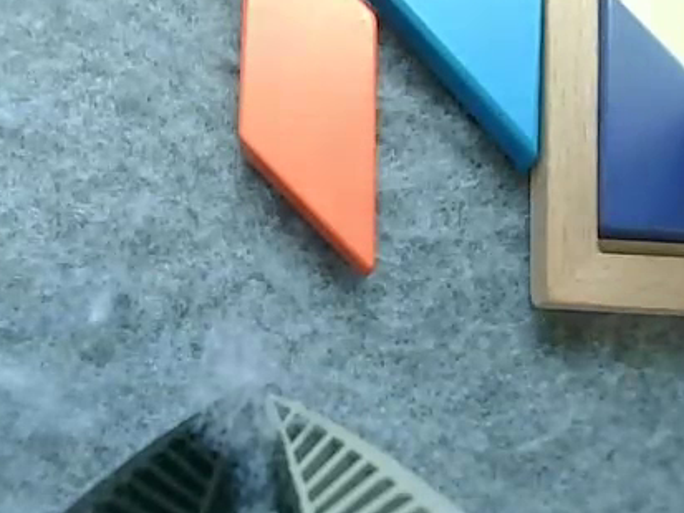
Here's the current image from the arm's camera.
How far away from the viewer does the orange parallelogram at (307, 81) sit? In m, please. 0.137
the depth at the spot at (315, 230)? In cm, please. 14.2
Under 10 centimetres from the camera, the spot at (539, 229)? No
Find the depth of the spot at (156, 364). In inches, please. 5.3
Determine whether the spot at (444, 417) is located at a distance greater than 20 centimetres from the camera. No
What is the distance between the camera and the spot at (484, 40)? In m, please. 0.143
